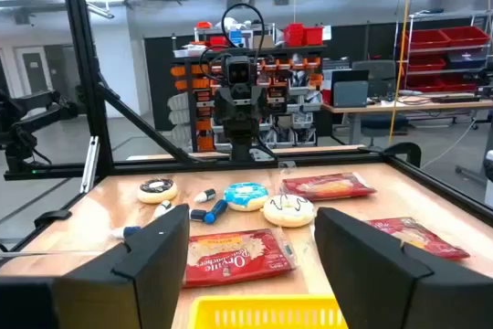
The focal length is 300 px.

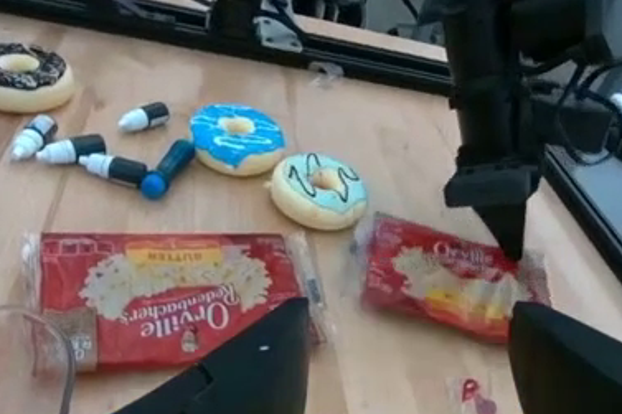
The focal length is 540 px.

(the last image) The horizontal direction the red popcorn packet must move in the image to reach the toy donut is left.
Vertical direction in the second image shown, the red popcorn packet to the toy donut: up.
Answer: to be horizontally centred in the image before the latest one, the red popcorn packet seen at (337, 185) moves left.
